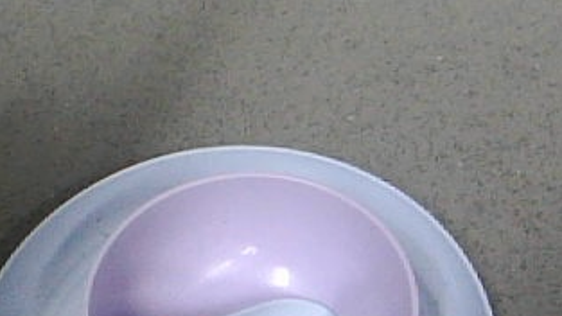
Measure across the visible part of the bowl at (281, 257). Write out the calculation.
Real span ≈ 12.5 cm
Edge pixels: (109, 241), (409, 270)
Span in the image = √((409 - 109)² + (270 - 241)²) = 301 px
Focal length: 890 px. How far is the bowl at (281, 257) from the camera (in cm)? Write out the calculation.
Distance = focal length · real span / span in the image = 890 · 12.5 / 301 = 37.0 cm
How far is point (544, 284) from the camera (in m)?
0.431
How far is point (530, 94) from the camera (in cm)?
53.2
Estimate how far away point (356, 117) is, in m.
0.516
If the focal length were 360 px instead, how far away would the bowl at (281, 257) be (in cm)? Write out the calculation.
Distance = focal length · real span / span in the image = 360 · 12.5 / 301 = 15.0 cm
